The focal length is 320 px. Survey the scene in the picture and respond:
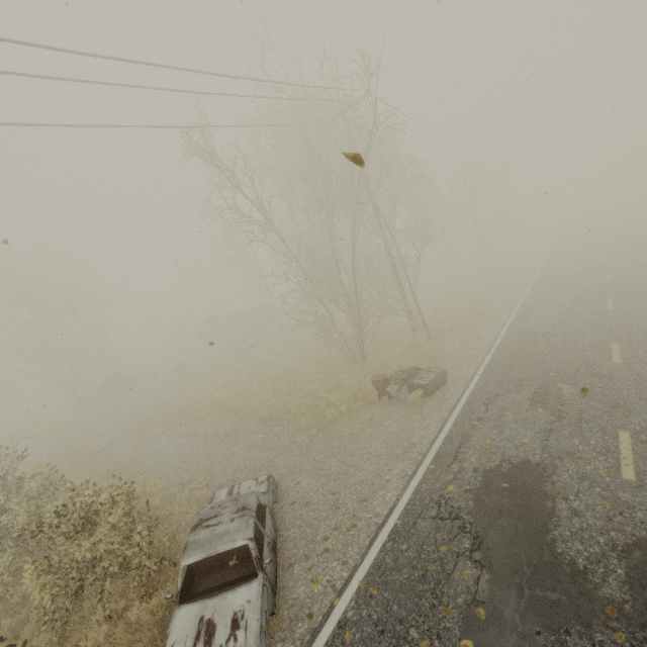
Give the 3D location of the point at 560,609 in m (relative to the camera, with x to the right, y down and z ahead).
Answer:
(3.18, 3.83, 4.34)

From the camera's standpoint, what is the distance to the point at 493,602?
183 inches

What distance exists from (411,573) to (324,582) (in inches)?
64.2

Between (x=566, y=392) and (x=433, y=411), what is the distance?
11.7 feet

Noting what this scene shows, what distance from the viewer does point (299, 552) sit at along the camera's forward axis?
6656mm

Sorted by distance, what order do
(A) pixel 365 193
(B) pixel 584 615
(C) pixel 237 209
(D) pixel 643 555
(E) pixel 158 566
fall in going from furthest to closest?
(A) pixel 365 193 > (C) pixel 237 209 > (E) pixel 158 566 > (D) pixel 643 555 > (B) pixel 584 615

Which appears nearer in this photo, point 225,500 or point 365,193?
point 225,500

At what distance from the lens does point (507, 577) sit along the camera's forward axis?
4887 mm

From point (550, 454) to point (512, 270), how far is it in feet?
77.9

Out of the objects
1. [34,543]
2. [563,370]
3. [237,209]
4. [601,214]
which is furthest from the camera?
[601,214]

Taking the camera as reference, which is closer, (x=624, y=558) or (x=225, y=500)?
(x=624, y=558)

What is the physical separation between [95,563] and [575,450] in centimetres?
1010

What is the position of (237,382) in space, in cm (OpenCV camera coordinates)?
(-470, 321, 1758)

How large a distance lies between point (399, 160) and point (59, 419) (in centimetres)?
2800

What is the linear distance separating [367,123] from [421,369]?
63.7 feet

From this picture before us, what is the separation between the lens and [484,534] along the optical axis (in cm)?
566

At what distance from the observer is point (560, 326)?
13.0 metres

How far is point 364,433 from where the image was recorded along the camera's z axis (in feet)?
32.9

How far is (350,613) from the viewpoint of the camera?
16.8ft

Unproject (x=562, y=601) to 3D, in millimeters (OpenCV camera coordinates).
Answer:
(3265, 3790, 4418)

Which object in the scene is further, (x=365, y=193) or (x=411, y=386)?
(x=365, y=193)

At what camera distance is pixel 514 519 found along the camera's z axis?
5.76 m

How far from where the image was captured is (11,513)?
7980 mm
